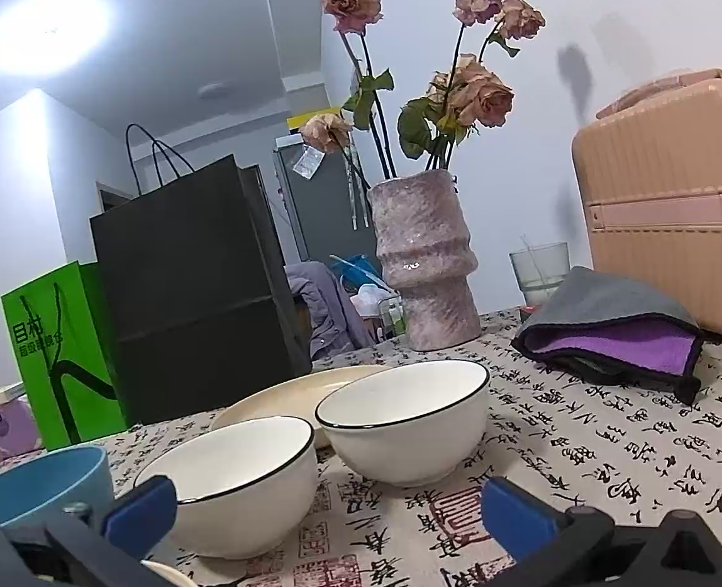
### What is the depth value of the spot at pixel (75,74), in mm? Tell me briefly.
Roughly 2704 millimeters.

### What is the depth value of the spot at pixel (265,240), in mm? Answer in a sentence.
The camera is 648 millimeters from the spot at pixel (265,240).

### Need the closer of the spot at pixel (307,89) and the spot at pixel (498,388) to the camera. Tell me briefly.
the spot at pixel (498,388)

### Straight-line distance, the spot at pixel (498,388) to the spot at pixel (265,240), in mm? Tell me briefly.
Around 379 millimeters.

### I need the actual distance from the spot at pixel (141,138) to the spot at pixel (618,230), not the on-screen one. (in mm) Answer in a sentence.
That's roughly 5052 millimeters.

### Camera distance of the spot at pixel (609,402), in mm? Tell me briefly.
Somewhere near 331 millimeters.

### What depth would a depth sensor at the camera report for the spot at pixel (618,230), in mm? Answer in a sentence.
I'd estimate 500 millimeters.

